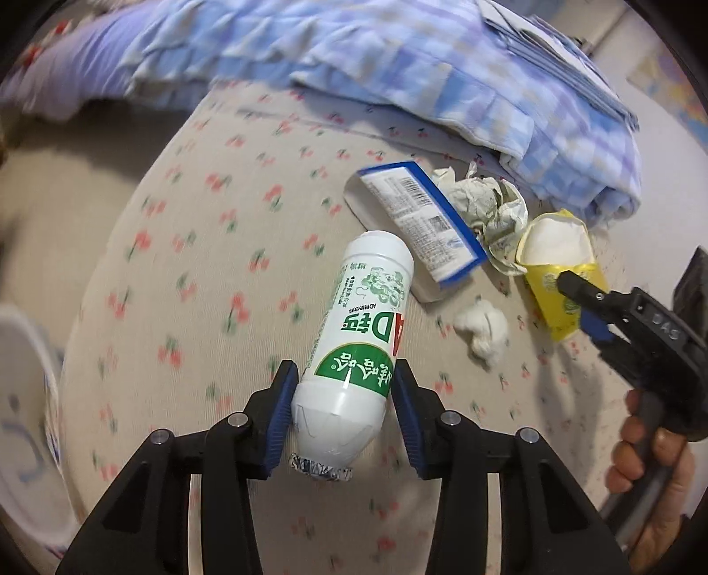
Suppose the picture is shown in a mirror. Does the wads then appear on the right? No
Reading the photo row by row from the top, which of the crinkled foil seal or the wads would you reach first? The wads
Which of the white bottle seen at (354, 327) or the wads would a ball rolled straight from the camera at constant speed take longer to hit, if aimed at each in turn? The wads
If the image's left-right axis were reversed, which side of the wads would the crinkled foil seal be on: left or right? Right
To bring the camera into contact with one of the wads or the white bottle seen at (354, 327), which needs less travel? The white bottle
